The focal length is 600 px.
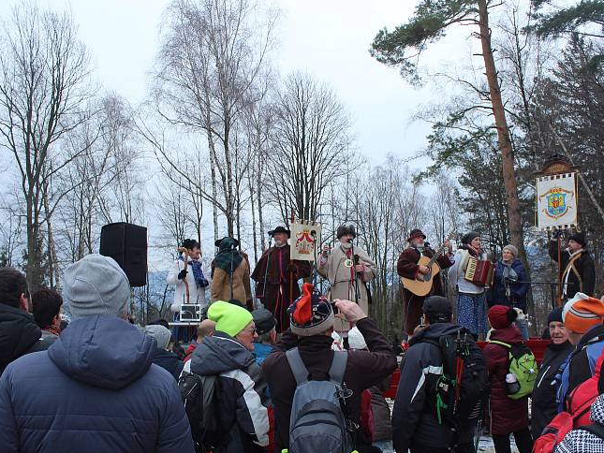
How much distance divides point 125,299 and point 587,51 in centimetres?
2829

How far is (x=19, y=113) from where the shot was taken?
1043 inches

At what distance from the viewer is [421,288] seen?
10122 mm

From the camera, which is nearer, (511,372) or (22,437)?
(22,437)

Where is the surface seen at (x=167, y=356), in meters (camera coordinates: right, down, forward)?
(-0.93, 0.90, 4.16)

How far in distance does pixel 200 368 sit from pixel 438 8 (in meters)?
17.0

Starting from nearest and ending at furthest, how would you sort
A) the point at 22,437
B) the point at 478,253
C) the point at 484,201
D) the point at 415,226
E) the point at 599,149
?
1. the point at 22,437
2. the point at 478,253
3. the point at 599,149
4. the point at 484,201
5. the point at 415,226

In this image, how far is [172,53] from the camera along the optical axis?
78.9 feet

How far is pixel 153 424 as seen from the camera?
6.87 ft

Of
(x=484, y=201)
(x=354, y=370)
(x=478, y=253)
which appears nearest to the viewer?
(x=354, y=370)

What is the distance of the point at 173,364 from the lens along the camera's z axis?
4154 millimetres

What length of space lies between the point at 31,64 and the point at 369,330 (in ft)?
88.9

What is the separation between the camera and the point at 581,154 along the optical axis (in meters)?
25.3

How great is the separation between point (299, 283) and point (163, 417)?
9.18m

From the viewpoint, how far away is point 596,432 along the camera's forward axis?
242 centimetres

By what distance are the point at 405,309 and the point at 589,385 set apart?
742cm

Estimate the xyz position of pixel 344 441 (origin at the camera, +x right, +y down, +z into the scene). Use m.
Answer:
(0.22, 1.10, 3.06)

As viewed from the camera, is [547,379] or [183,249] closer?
[547,379]

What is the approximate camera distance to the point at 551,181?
12.2 m

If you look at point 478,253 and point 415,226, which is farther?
point 415,226

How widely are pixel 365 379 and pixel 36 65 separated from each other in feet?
89.6

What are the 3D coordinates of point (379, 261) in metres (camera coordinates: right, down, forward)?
(5.53, 2.50, 42.55)

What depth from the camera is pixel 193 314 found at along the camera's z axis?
9854 mm
